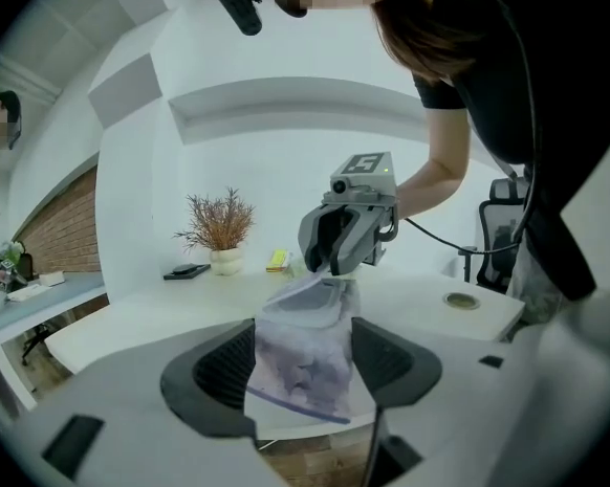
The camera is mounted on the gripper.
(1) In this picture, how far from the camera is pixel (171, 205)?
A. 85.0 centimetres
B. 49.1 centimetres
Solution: B
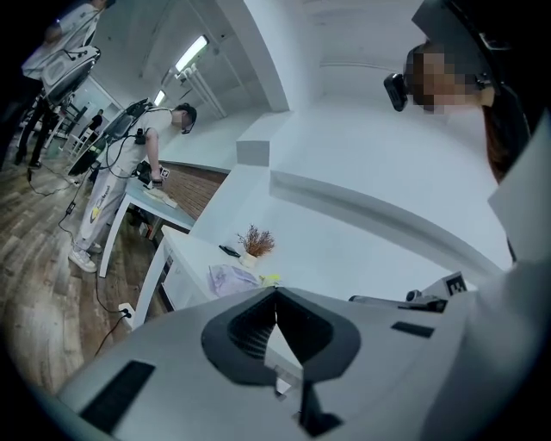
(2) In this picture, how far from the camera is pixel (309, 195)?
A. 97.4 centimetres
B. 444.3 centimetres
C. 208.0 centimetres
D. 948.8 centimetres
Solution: A
